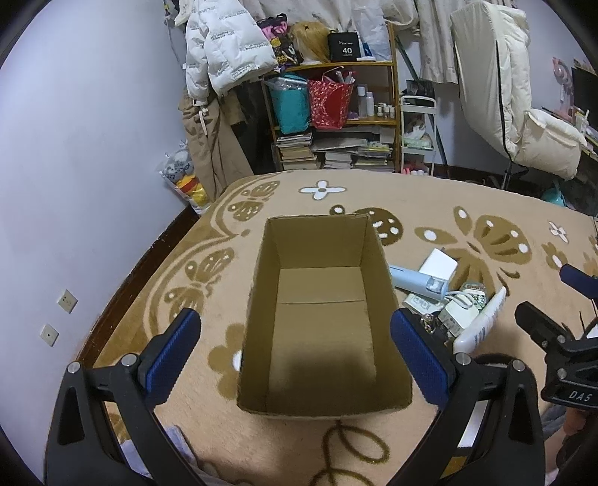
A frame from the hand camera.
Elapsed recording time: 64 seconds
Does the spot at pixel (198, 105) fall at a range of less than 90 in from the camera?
Yes.

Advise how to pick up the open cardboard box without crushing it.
Grip one of its side walls gently near the rim and lift it slowly, keeping it level.

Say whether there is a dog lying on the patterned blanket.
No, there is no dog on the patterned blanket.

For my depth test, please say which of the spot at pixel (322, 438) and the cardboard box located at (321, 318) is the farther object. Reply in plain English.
It would be the cardboard box located at (321, 318).

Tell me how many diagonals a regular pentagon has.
Five diagonals

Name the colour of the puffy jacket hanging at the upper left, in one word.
White

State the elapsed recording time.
The elapsed recording time is 64 seconds.

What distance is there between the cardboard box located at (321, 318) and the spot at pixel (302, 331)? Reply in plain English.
Looks like 1.3 in.

